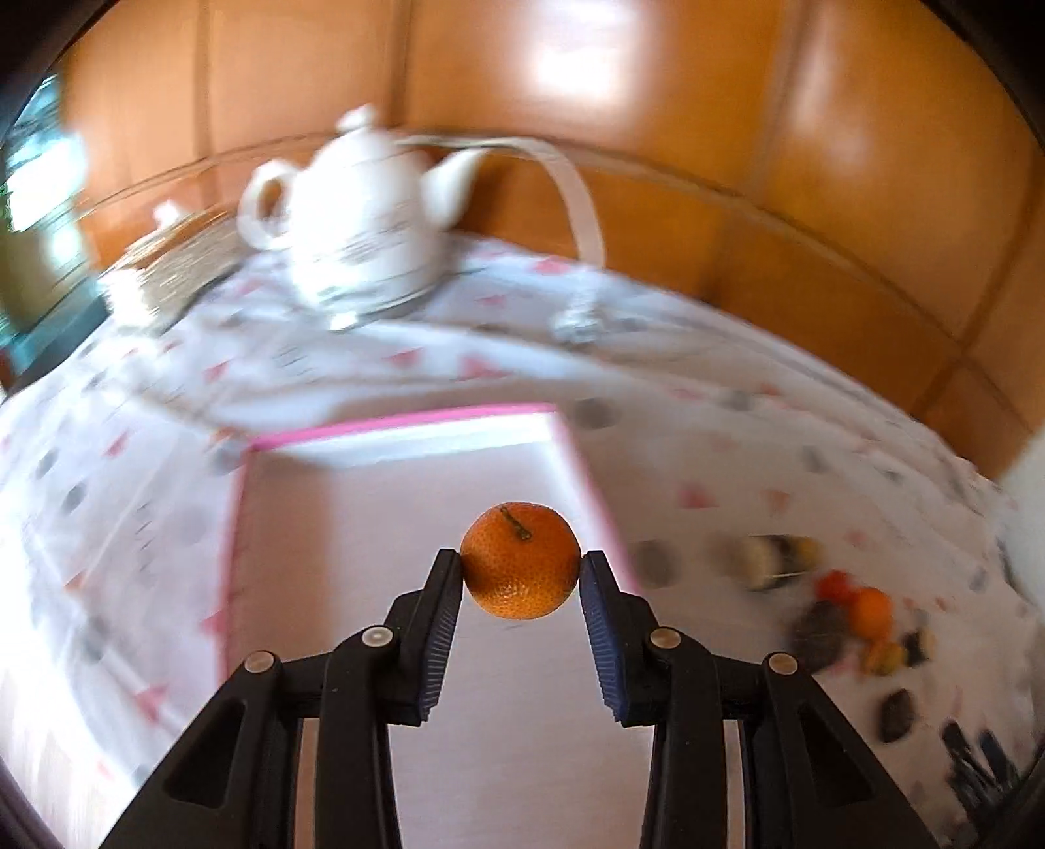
Teleop here, how wide is the orange at (520, 552) so I can set the jaws?
Answer: 3.3 centimeters.
How far does the camera sit from the shallow pink-rimmed tray?
Answer: 14.1 centimeters.
What's the depth of the orange at (520, 552) in this frame?
Answer: 10.5 centimeters.
